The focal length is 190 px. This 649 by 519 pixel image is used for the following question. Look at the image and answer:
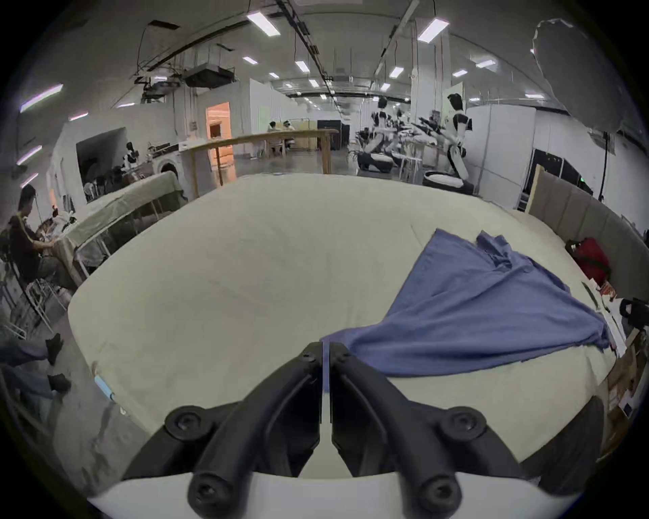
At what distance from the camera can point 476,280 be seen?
0.888 ft

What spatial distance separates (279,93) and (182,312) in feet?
27.70

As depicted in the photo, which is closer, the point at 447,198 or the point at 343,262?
the point at 343,262

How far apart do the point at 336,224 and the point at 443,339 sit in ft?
1.13

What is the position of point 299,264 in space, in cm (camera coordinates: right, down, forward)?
(-4.3, 0.8, 32.9)

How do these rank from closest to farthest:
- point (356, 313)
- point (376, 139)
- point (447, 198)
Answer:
point (356, 313)
point (447, 198)
point (376, 139)

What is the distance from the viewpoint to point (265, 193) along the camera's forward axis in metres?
0.70

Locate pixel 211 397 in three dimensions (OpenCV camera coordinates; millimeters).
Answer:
(-116, 141, 141)

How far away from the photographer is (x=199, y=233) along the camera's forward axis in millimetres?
440

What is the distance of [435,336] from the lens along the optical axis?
0.669ft

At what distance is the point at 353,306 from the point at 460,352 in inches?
6.06

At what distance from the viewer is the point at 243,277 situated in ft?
0.98

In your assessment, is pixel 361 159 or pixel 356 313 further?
pixel 361 159

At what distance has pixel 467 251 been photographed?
354 mm

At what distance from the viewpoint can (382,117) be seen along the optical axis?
2.75 metres

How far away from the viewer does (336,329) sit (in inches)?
8.74

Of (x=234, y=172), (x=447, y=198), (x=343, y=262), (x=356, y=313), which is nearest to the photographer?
(x=356, y=313)

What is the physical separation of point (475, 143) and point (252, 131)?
250.19 inches

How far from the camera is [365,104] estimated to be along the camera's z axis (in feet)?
18.34

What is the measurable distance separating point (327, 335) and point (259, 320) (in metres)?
0.09

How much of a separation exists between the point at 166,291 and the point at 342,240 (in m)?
0.36

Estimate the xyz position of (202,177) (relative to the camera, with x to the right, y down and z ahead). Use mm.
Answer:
(-1570, -1060, 2015)

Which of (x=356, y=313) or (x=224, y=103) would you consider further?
(x=224, y=103)
